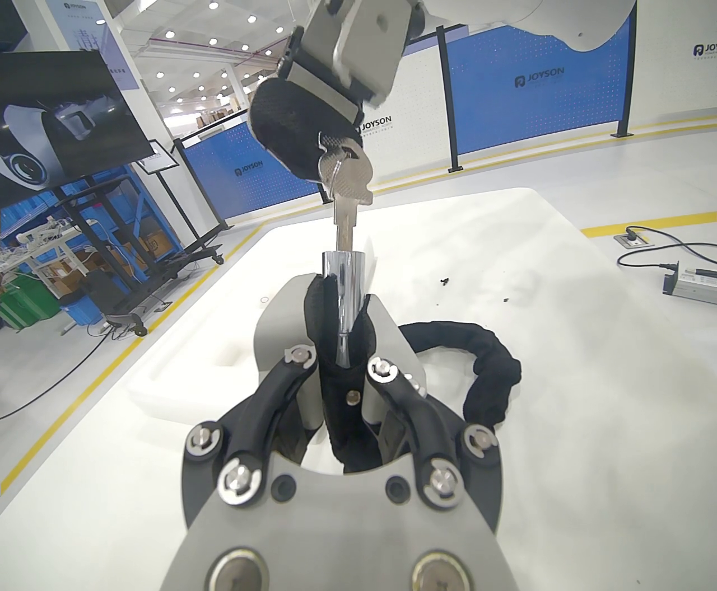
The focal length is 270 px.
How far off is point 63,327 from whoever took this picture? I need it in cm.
254.5 cm.
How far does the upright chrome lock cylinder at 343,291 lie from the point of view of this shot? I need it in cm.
10.7 cm.
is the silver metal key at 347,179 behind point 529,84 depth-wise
No.
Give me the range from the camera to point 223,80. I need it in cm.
443.2 cm.
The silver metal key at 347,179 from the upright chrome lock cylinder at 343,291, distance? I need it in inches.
2.0 in.
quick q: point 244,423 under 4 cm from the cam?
No.
